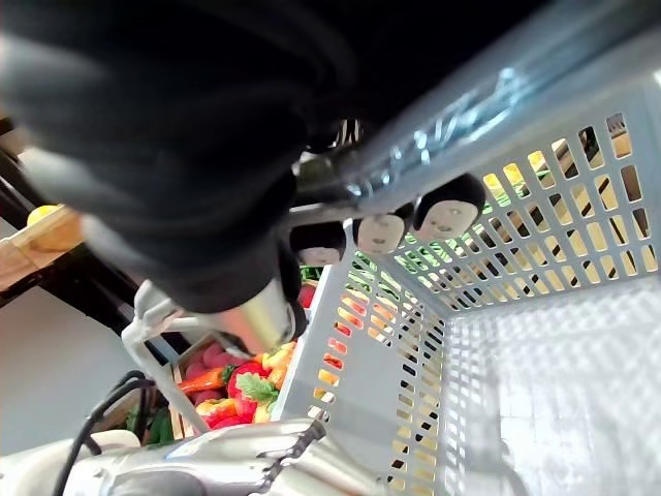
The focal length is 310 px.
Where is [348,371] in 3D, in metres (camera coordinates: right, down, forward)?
(0.022, 0.093, 0.260)

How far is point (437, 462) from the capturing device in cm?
28.0

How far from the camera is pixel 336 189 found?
7.4 centimetres

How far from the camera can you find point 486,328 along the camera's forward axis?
322 millimetres

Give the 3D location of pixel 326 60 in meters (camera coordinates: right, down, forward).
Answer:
(0.001, -0.034, 0.054)

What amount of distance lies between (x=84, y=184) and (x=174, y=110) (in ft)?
0.07

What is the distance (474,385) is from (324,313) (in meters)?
0.17

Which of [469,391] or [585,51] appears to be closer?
[585,51]

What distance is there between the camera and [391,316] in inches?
12.26

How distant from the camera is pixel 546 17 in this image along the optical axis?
1.69 inches

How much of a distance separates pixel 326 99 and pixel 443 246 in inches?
9.31

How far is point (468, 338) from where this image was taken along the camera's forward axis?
329mm

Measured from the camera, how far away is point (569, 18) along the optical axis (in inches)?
1.60

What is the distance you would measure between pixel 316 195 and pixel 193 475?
0.12 m

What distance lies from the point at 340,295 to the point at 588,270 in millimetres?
216

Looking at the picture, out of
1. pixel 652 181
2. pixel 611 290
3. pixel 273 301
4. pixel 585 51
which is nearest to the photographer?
pixel 585 51

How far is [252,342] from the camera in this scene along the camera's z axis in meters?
0.09

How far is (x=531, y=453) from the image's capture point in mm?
246

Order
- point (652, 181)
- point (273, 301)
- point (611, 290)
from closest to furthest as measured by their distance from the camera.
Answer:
point (273, 301), point (652, 181), point (611, 290)

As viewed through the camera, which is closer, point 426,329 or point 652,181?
point 652,181

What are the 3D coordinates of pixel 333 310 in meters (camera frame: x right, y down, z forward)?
(0.009, 0.042, 0.258)

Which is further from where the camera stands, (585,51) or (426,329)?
(426,329)

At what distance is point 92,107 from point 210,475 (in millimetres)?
131
